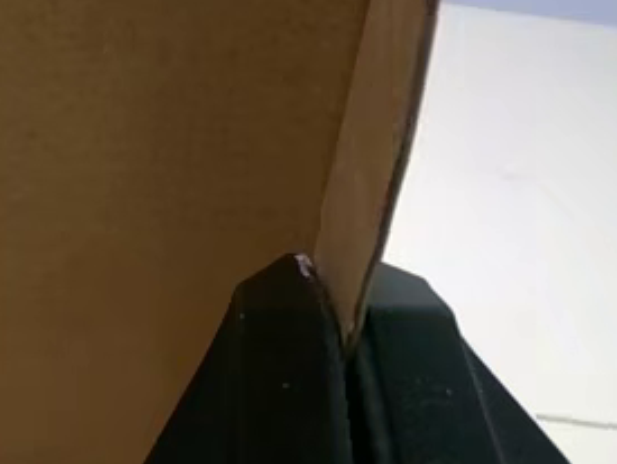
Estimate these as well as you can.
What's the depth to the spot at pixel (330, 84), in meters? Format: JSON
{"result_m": 0.10}
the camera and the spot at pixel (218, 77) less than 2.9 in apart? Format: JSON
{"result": false}
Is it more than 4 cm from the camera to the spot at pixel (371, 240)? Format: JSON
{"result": true}
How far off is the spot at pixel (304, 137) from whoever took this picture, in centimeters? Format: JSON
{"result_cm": 10}
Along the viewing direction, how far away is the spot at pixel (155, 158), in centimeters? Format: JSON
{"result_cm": 11}
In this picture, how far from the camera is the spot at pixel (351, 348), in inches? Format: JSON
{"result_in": 3}
